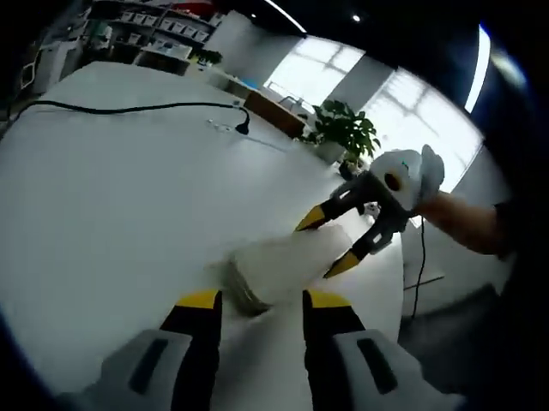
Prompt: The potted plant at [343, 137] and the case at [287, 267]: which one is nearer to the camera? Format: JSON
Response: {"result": "case"}

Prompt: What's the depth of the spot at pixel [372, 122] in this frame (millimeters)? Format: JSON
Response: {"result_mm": 2267}

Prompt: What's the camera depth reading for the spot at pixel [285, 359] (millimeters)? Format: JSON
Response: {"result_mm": 116}

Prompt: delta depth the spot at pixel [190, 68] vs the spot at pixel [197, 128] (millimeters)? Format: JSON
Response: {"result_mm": 1542}

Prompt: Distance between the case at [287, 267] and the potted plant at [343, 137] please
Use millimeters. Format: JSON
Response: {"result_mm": 899}

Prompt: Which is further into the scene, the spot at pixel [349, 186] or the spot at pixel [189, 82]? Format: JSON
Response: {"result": "spot at pixel [189, 82]"}

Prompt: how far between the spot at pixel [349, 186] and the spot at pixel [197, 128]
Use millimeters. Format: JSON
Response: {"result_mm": 295}

